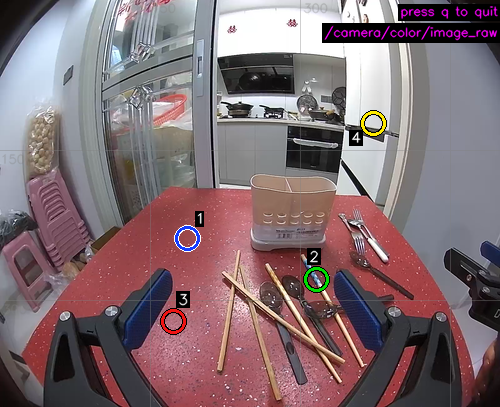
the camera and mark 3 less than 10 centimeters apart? no
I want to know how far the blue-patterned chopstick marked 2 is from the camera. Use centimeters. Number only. 29.7
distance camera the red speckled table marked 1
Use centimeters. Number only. 40.8
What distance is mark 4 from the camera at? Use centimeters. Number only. 64.5
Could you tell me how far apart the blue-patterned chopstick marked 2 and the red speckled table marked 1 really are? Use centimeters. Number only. 27.9
